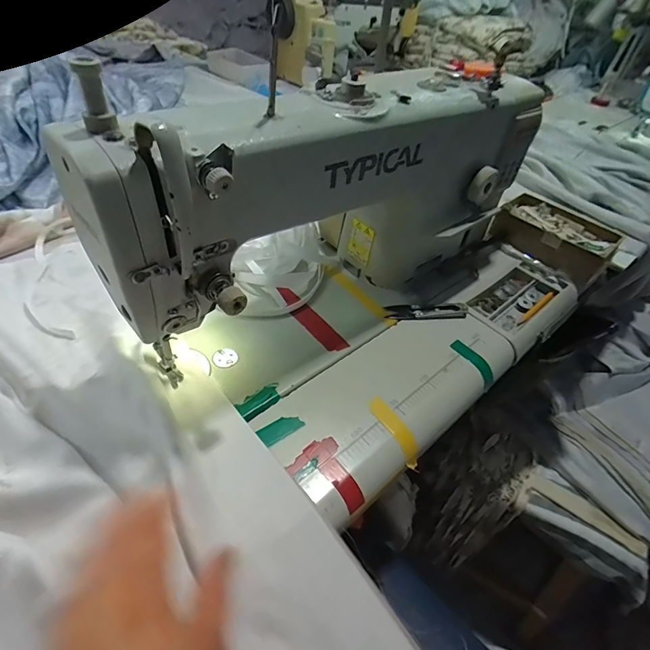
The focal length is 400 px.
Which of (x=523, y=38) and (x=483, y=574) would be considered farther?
(x=523, y=38)

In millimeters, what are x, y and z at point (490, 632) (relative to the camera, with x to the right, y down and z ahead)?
(339, 631, 816)

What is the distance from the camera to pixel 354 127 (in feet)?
0.983

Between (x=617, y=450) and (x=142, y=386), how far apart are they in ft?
2.643

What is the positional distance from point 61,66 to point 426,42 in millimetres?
1199

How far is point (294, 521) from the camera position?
29.9 cm

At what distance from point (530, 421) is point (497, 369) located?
0.399 m

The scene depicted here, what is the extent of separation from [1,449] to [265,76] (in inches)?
44.14

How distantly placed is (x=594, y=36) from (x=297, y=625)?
2175 mm

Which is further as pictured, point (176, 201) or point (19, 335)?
point (19, 335)

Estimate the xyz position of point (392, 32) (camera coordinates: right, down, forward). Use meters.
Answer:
(0.227, -0.985, 1.342)

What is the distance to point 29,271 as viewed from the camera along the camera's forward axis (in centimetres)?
44.7

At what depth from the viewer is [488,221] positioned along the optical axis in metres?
0.584

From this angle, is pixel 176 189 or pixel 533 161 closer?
pixel 176 189

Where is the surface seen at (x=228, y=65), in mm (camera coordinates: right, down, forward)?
(-268, -718, 1100)

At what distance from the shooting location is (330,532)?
0.299m

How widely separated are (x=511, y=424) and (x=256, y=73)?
1094 millimetres

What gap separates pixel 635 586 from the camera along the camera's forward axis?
24.89 inches

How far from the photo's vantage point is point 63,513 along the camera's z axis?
26.7 centimetres

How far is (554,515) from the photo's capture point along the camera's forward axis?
2.150ft

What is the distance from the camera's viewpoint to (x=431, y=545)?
75.7 centimetres

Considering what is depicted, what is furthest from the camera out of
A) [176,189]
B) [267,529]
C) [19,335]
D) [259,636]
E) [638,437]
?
[638,437]

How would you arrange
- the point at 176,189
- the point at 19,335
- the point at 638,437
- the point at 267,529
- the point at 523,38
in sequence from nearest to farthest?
the point at 176,189 → the point at 267,529 → the point at 19,335 → the point at 638,437 → the point at 523,38
